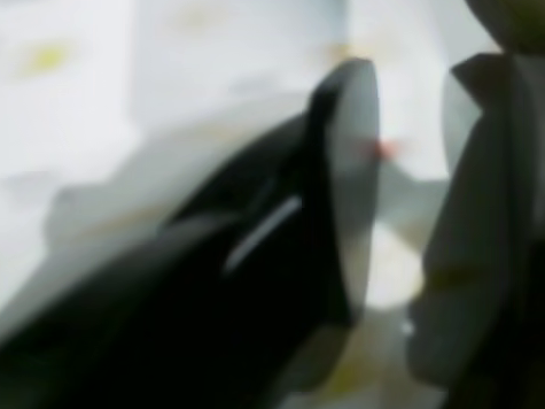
the camera and the point at (257, 168) more than 12 cm apart?
[1] Yes [2] No
2

When you look at this picture and think about how far things are from the camera, which would you say is nearer, the point at (359, 359) or the point at (173, 270)?
[1] the point at (173, 270) [2] the point at (359, 359)
1

How far away from the viewer does the point at (188, 148) sit?
[1] 11.4 cm [2] 6.7 cm [3] 19.3 cm [4] 4.0 cm
1

how far away is the point at (417, 322) from the camera in this shot
[1] 9.8 cm [2] 6.9 cm
1

How distant is the point at (417, 322) from the point at (76, 78)?
[1] 20.2 cm [2] 7.0 cm [3] 10.0 cm [4] 14.2 cm
2

How far from the camera would you say the point at (380, 136) is?
[1] 3.4 cm [2] 10.2 cm [3] 1.9 cm [4] 5.9 cm
2

Between the point at (257, 168) and the point at (380, 136), what's the distance? Give it in cm.
2.2 cm

